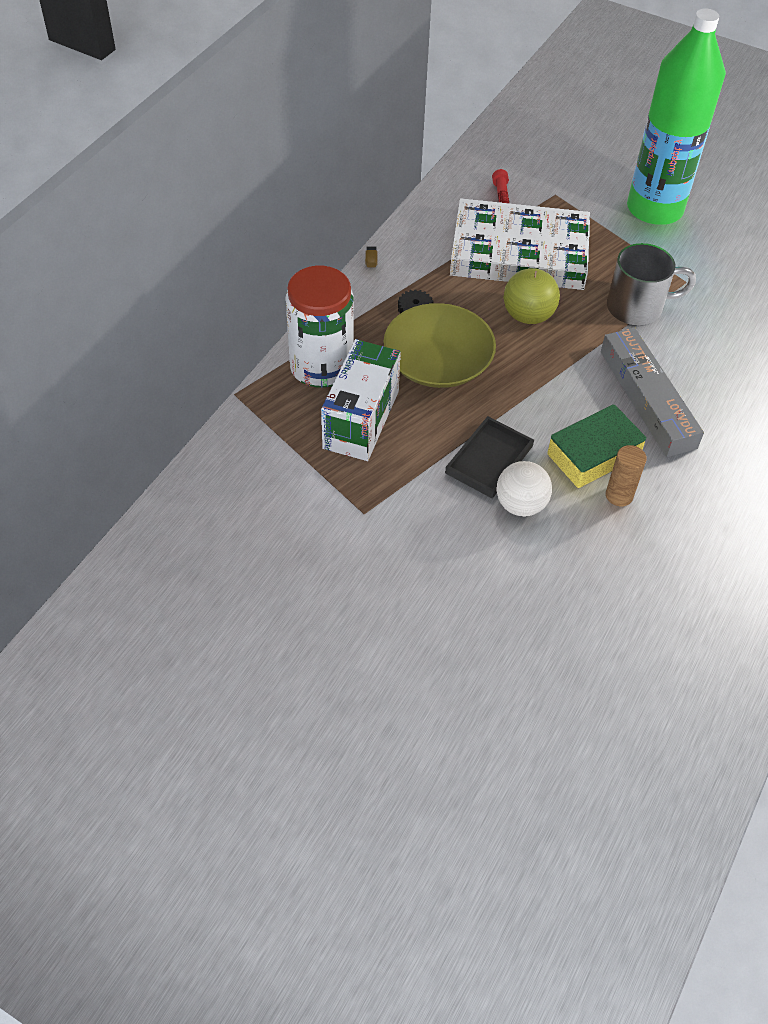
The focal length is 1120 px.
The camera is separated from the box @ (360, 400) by 1.37 metres.
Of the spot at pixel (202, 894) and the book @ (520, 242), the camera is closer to the spot at pixel (202, 894).
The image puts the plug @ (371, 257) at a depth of 1.62 metres.
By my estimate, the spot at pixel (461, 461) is 1.42 metres from the camera.
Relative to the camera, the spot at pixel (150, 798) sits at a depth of 1.16 metres.
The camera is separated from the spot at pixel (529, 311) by 1.52 metres.
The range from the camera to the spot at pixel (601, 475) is 1.41 metres.
